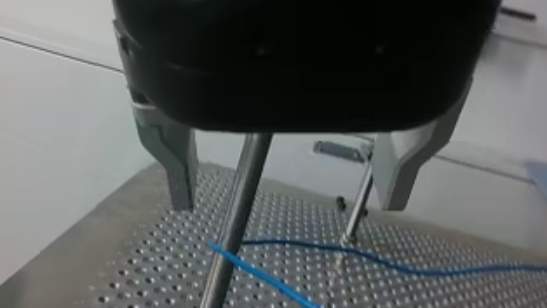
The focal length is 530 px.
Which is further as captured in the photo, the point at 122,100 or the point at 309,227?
the point at 122,100

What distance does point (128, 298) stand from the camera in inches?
13.77

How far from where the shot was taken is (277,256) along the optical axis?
19.21 inches

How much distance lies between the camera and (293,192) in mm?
703

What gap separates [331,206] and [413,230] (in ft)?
0.353

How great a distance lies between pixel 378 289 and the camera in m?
0.478

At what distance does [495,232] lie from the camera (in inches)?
47.71

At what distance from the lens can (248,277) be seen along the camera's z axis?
0.429 meters

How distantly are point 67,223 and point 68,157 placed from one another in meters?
0.171

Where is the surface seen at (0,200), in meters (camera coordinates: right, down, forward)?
(-0.671, 0.116, 1.275)

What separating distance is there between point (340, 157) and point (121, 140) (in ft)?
1.674

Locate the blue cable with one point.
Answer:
(290,291)

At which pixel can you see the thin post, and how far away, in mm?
(225, 247), 247 mm

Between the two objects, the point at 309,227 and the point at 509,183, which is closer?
the point at 309,227

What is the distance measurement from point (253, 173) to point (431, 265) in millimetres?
397

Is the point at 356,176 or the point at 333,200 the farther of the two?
the point at 356,176

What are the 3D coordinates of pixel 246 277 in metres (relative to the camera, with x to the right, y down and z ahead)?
(-0.022, 0.101, 0.429)

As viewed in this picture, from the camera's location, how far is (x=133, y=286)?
368 mm

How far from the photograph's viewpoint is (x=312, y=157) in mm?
1203
